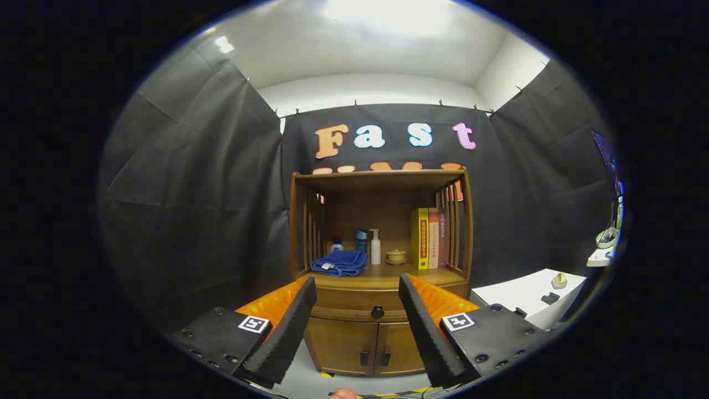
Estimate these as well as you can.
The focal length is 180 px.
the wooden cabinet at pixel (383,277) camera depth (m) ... 0.62
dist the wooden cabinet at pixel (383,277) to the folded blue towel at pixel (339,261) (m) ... 0.18
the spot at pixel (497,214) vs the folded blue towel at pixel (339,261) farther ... spot at pixel (497,214)
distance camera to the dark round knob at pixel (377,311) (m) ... 0.47
